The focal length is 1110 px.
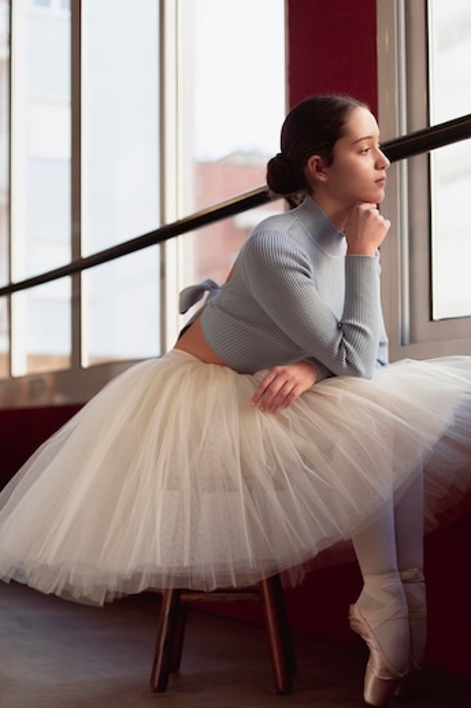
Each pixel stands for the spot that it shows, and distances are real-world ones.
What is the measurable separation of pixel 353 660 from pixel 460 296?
29.2 inches

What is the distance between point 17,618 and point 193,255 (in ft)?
4.03

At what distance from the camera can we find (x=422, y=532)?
6.01 feet

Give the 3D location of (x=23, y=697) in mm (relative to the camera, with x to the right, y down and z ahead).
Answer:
(-357, 579, 1861)

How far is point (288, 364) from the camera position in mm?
1809

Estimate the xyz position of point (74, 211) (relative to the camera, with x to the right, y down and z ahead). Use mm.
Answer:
(-589, -521, 4043)

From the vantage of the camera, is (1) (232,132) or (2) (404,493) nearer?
(2) (404,493)

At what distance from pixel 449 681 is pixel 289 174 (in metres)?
0.93

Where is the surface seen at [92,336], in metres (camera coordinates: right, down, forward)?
(-0.52, -0.06, 3.99)

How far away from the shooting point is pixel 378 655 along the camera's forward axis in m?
1.70

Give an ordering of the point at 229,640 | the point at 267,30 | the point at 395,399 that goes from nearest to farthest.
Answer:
1. the point at 395,399
2. the point at 229,640
3. the point at 267,30

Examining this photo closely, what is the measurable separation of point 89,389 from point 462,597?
6.55 ft

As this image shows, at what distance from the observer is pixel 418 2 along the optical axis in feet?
7.50

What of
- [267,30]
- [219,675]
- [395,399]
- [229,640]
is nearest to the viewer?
[395,399]

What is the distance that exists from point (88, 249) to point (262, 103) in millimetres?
1180

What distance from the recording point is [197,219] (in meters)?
2.41

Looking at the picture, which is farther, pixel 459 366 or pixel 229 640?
pixel 229 640

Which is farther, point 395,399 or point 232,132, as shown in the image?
point 232,132

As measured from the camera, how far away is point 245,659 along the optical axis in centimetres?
221

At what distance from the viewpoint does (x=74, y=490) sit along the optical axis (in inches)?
70.8

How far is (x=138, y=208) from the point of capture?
369 cm

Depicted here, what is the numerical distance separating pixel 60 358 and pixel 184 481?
9.13 feet

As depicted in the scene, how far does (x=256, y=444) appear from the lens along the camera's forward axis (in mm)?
1722
